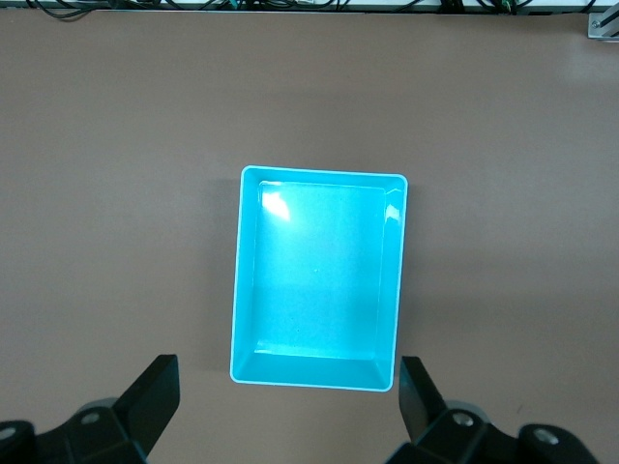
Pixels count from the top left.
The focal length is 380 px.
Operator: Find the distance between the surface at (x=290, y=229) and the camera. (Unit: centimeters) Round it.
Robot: 64cm
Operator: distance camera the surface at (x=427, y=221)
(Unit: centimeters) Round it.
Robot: 64cm
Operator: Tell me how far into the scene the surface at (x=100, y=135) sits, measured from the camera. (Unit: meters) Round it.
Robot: 0.64m
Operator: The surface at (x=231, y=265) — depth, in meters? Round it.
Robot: 0.64m
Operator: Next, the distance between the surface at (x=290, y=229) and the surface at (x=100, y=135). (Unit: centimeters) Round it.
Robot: 36cm
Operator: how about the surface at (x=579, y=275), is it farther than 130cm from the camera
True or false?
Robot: false
